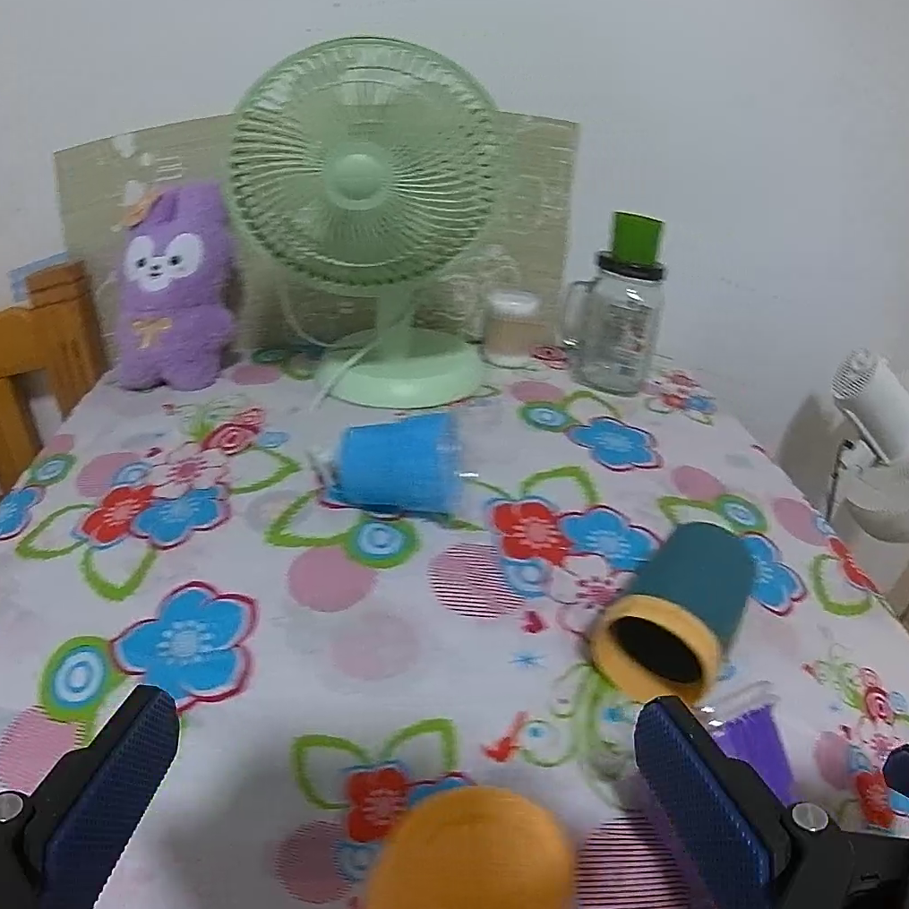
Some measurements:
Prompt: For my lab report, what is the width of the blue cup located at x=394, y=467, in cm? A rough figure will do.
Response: 8 cm

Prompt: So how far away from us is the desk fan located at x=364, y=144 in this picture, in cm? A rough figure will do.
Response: 31 cm

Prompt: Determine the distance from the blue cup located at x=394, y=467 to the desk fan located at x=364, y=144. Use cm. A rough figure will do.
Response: 23 cm

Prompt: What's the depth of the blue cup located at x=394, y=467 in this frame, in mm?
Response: 342 mm

